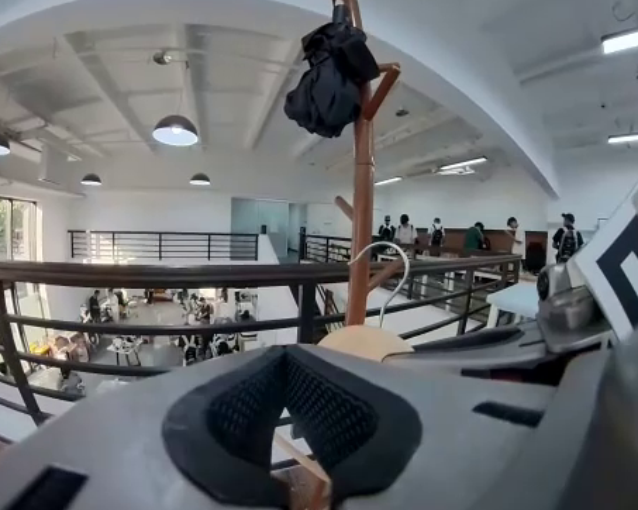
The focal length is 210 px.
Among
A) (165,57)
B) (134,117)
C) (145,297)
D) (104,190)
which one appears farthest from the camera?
(145,297)

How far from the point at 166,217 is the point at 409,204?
7.329 m

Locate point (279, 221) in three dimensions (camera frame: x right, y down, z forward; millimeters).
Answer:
(-1215, -1037, 6514)

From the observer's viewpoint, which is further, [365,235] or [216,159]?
[216,159]

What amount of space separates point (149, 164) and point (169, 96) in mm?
2475

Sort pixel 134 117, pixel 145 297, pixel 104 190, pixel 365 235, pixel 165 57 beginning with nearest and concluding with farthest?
pixel 365 235 → pixel 165 57 → pixel 134 117 → pixel 104 190 → pixel 145 297

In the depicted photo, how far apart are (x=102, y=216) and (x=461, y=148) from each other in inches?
373.50

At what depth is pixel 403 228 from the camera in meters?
5.012

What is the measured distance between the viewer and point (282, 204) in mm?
6499

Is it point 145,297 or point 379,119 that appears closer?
point 379,119

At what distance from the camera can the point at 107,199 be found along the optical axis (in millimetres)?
3935

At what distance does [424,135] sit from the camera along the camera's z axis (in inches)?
172.84

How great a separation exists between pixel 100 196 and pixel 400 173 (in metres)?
8.582

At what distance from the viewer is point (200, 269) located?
63.3 centimetres

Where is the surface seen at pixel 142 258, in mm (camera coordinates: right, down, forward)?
(-4863, 161, 4722)

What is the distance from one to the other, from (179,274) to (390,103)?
14.158ft

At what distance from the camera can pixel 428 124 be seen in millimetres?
3805

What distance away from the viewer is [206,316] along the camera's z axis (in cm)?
511.8

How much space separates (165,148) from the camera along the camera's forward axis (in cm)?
439.5

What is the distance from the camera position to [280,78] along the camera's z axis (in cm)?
281.3

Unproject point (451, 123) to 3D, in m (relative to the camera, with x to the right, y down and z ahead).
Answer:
(2.790, -2.588, 3.675)

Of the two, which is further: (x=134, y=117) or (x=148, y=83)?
(x=134, y=117)

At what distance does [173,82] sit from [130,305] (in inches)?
243.57
